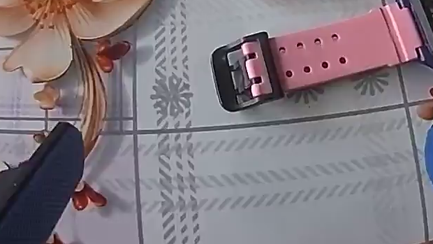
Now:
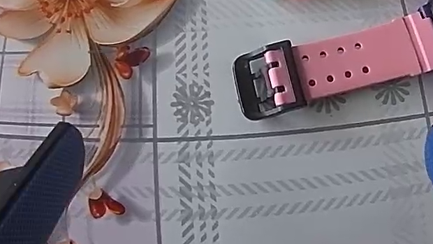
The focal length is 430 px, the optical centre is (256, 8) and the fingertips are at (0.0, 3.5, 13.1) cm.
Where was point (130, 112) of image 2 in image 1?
[111, 106]
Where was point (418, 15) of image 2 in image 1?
[396, 5]
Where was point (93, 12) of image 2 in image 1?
[76, 7]
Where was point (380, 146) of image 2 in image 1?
[360, 137]
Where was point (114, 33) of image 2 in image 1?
[95, 28]
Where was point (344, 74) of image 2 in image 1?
[321, 65]
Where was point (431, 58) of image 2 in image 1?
[410, 48]
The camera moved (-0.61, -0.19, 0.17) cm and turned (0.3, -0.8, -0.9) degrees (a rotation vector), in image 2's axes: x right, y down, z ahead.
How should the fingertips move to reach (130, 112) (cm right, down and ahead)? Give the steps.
Match in image 1: (111, 106)
Lens distortion: too large to triangulate
Depth by eye ≈ 14.8 cm
Right of the camera ≈ -4.6 cm
Down from the camera ≈ 3.8 cm
From the fingertips = (right, down, depth) - fingertips = (-4.6, 3.8, 14.8) - (0.0, 3.5, 13.1) = (-4.6, 0.3, 1.7) cm
Would closing now pinch that exact spot? no
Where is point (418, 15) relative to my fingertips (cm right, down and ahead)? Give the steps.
Match in image 1: (396, 5)
Lens distortion: too large to triangulate
Depth by eye ≈ 15.4 cm
Right of the camera ≈ 6.1 cm
Down from the camera ≈ 0.3 cm
From the fingertips = (right, down, depth) - fingertips = (6.1, 0.3, 15.4) - (0.0, 3.5, 13.1) = (6.1, -3.2, 2.3) cm
Would closing now pinch that exact spot? no
